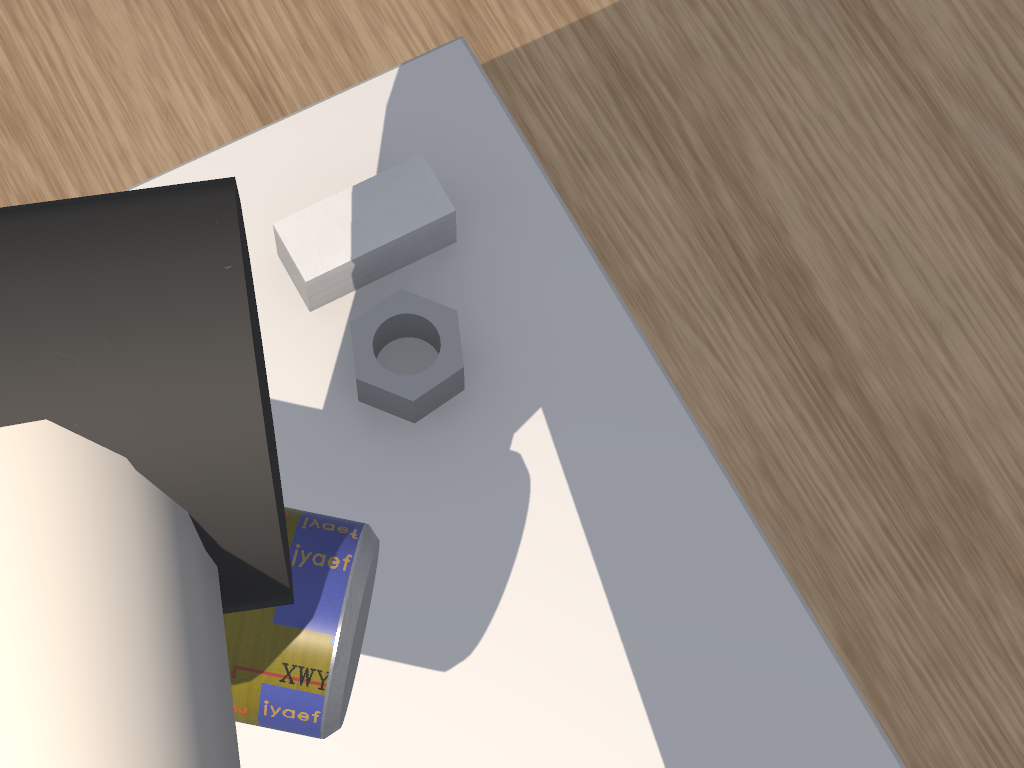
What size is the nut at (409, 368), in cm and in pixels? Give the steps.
Physical span ~ 4.8 cm
Edges: (400, 288), (415, 422)
Apparent span = sqrt((415 - 400)**2 + (422 - 288)**2) = 135 px
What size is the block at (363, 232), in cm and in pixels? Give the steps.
Physical span ~ 6.4 cm
Edges: (286, 270), (445, 194)
Apparent span = sqrt((445 - 286)**2 + (270 - 194)**2) = 176 px
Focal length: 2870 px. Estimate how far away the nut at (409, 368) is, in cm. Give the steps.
Depth = focal length * physical span / apparent span = 2870 * 4.8 / 135 = 102.0 cm
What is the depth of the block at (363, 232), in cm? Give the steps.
Depth = focal length * physical span / apparent span = 2870 * 6.4 / 176 = 104.4 cm
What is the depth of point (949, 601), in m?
1.812
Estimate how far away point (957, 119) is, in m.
1.951
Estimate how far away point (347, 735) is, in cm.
98.4
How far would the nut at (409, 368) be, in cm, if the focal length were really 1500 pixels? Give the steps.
Depth = focal length * physical span / apparent span = 1500 * 4.8 / 135 = 53.3 cm
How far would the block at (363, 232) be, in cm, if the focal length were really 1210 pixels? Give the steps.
Depth = focal length * physical span / apparent span = 1210 * 6.4 / 176 = 44.0 cm
